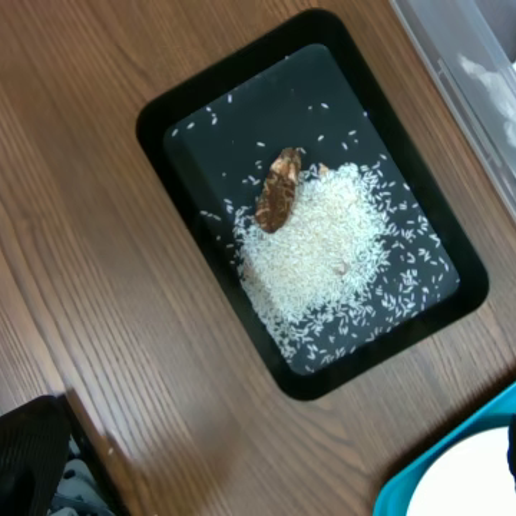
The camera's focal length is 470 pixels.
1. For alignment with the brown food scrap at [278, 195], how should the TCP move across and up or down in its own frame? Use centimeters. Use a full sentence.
Aligning the claw with the brown food scrap at [278, 195] in the end effector's frame takes 1.1 cm left and 5.0 cm down.
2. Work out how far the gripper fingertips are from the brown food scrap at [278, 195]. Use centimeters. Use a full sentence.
From the fingertips, the distance to the brown food scrap at [278, 195] comes to 30.5 cm.
